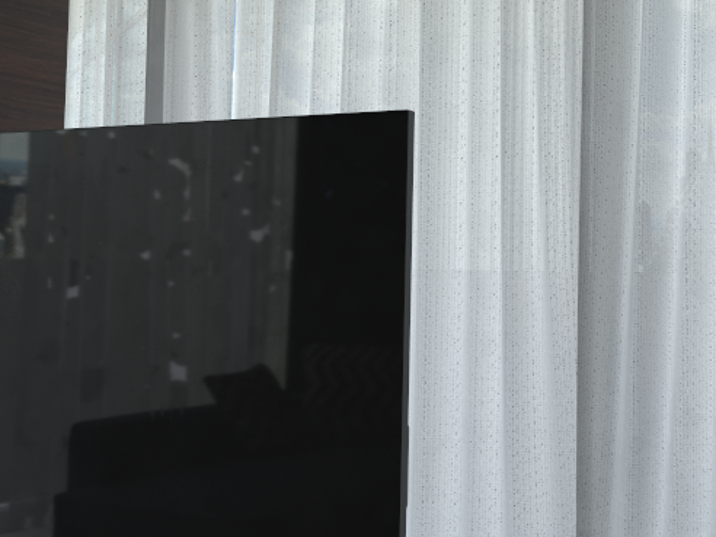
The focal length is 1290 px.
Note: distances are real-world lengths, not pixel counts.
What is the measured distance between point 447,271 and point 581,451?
583 mm

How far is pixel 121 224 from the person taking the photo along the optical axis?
209cm

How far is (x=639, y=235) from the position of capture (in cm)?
294

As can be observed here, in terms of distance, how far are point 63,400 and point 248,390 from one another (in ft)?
1.23

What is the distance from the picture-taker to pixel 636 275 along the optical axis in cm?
294

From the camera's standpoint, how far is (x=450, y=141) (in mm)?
3329

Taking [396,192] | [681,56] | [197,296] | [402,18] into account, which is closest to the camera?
[396,192]

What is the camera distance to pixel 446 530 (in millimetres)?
3317

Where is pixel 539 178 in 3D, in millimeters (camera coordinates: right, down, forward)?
(455, -226, 3196)

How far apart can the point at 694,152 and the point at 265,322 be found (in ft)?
4.55

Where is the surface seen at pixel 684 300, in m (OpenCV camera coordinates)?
(0.75, 0.07, 2.92)

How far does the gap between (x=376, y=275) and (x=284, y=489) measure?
13.6 inches

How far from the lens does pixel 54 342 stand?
2.16 metres

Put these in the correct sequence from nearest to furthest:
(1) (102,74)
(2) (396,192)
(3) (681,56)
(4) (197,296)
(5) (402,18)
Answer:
(2) (396,192)
(4) (197,296)
(3) (681,56)
(5) (402,18)
(1) (102,74)

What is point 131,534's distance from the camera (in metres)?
2.06

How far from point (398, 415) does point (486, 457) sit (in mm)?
1497

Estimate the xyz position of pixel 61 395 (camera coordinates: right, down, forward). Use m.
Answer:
(-0.48, 0.20, 2.15)

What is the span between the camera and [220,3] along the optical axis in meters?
3.72

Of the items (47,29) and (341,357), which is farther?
(47,29)

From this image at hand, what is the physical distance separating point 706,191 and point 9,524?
1.67 metres

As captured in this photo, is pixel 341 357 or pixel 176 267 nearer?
pixel 341 357

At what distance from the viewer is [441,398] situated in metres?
3.31

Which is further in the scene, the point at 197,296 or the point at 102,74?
the point at 102,74
